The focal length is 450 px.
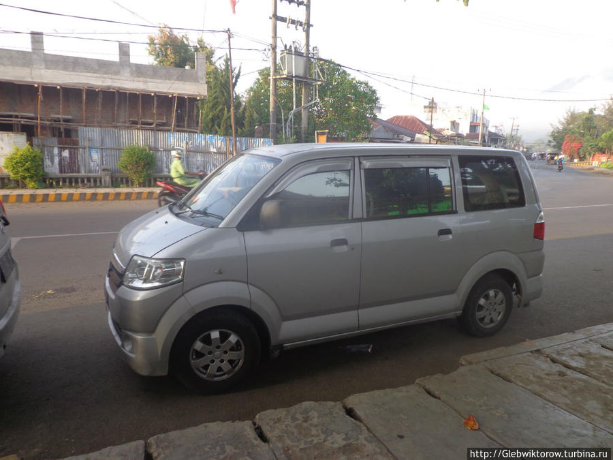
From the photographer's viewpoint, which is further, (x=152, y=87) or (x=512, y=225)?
(x=152, y=87)

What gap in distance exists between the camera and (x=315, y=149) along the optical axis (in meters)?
3.61

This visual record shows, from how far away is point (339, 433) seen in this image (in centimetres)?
268

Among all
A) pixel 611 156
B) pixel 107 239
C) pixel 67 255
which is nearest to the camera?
pixel 67 255

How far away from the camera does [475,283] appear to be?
415 centimetres

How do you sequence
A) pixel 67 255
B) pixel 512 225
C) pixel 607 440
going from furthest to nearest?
pixel 67 255
pixel 512 225
pixel 607 440

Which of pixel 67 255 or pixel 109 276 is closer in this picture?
pixel 109 276

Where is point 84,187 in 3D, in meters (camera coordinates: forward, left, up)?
(16.86, 8.41, 1.62)

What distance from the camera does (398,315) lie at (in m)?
3.80

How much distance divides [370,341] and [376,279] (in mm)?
932

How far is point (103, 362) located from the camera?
3693 millimetres

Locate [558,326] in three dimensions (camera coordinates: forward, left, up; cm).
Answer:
(480, -272, -104)

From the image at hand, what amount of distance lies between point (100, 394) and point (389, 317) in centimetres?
229

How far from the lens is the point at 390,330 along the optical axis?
4.57 meters

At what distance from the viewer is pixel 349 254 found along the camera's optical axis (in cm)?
347

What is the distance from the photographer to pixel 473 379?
3.33 metres

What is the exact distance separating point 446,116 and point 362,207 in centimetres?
7830

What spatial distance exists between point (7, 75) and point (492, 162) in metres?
23.0

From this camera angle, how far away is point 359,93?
34656 mm

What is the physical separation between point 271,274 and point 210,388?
3.06ft

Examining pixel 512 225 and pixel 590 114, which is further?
pixel 590 114

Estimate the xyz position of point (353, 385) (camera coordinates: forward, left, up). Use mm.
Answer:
(3477, -364, -1212)

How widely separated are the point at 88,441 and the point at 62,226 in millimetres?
8015
